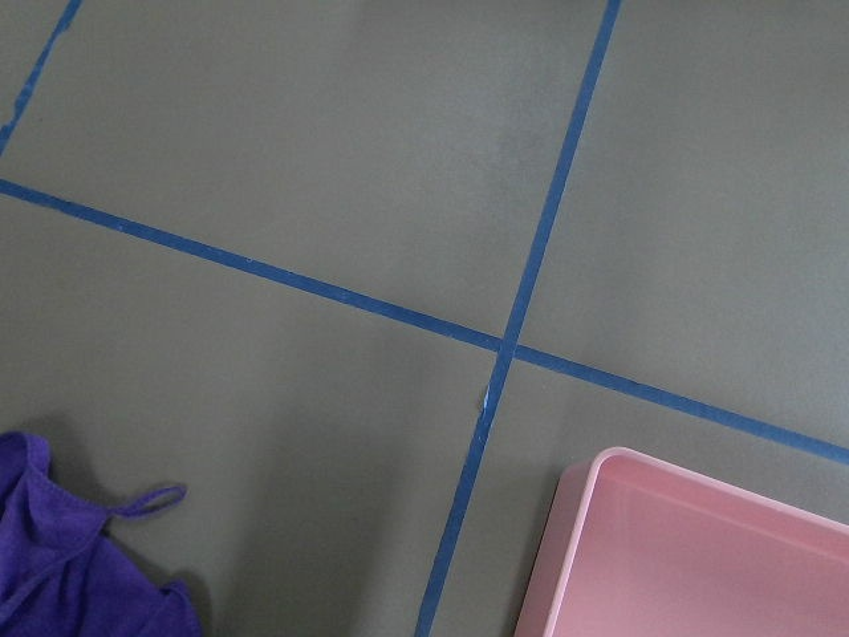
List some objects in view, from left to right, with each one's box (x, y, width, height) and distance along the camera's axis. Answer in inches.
1. purple cloth: [0, 433, 200, 204], 14.8 in
2. pink plastic bin: [515, 449, 334, 188], 15.5 in

